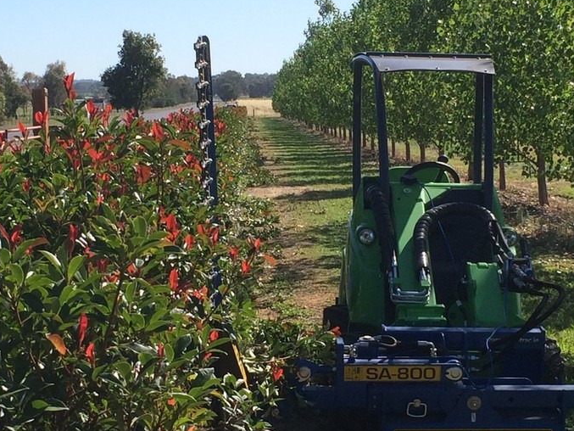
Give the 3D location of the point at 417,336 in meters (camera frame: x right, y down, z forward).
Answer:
(0.76, 0.70, 5.15)

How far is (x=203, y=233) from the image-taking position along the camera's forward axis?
15.2 ft

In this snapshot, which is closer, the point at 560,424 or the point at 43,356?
the point at 43,356

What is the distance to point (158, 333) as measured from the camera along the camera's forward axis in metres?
3.03

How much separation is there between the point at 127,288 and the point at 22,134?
352 cm

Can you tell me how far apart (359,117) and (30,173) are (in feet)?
8.28

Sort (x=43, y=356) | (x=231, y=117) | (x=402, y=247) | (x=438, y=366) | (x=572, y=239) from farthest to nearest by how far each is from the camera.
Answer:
(x=231, y=117) > (x=572, y=239) > (x=402, y=247) > (x=438, y=366) > (x=43, y=356)

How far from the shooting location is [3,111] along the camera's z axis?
70934mm

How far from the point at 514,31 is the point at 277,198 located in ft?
28.7

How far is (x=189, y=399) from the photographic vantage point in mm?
2896

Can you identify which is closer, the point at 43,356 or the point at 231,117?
the point at 43,356

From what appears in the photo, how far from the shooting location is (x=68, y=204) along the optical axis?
15.2 feet

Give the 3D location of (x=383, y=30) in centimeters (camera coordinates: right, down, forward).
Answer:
(231, -441, 2127)

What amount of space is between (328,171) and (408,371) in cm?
2382

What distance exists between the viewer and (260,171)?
2360 centimetres

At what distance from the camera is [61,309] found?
279 cm

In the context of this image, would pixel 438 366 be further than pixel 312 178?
No

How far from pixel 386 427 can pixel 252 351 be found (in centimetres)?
84

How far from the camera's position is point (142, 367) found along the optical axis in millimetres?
2842

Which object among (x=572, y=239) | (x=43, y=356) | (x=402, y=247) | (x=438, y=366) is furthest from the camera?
(x=572, y=239)

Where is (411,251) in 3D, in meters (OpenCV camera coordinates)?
(0.78, 0.23, 5.59)

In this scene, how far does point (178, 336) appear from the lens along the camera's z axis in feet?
10.0

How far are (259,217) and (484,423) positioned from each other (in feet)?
28.2
